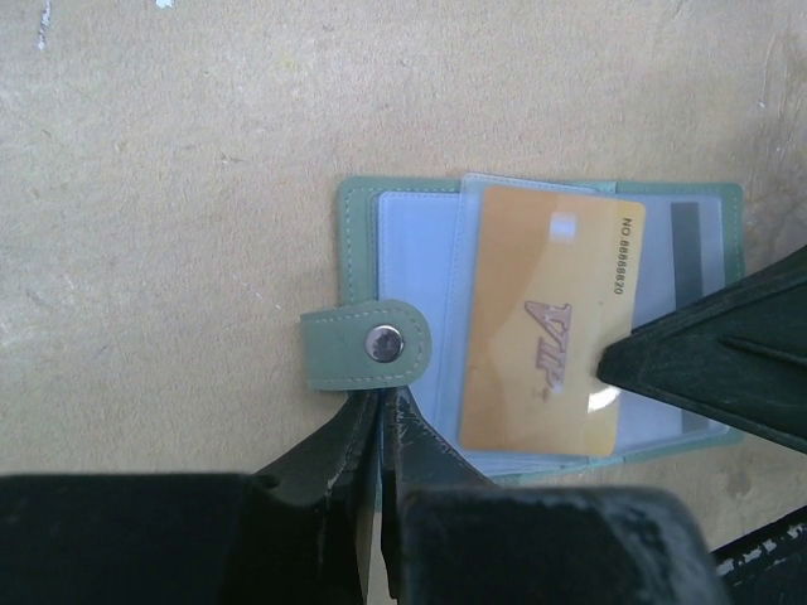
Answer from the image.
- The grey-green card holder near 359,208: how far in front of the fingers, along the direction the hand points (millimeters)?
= 42
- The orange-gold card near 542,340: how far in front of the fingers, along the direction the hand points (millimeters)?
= 18
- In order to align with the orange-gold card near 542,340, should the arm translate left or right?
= right
